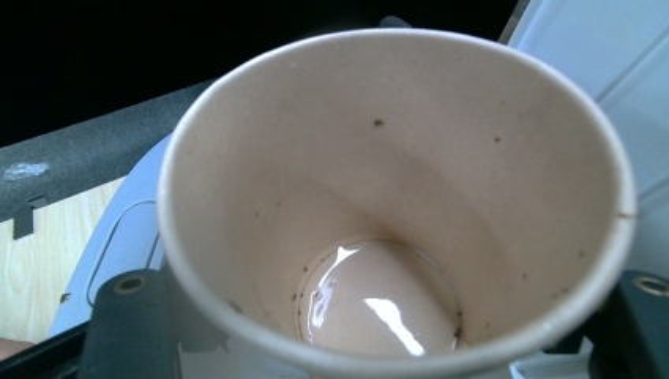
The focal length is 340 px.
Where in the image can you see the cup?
(395, 196)

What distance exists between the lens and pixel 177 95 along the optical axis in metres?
1.568

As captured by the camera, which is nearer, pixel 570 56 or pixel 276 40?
pixel 570 56

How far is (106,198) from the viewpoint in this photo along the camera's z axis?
1.469ft

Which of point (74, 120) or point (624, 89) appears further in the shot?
point (74, 120)

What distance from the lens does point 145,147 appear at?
1.400 metres

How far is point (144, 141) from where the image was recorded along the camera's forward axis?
4.649ft

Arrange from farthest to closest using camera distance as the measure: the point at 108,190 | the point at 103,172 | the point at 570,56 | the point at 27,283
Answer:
the point at 103,172
the point at 108,190
the point at 27,283
the point at 570,56

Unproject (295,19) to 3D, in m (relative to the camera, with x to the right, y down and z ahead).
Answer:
(-0.164, -0.728, 1.471)

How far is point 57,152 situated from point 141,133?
32.6cm

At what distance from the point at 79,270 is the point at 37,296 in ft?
1.159

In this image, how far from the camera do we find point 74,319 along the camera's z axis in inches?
4.14

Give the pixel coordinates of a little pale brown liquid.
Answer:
[379,294]

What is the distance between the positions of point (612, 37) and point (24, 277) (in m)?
0.540

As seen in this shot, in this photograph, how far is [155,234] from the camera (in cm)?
12.5

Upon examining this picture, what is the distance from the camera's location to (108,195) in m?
0.450

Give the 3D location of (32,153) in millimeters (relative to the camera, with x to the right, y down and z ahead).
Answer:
(-1221, -142, 1378)

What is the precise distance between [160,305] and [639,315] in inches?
3.24

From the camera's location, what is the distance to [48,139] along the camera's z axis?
142.0cm
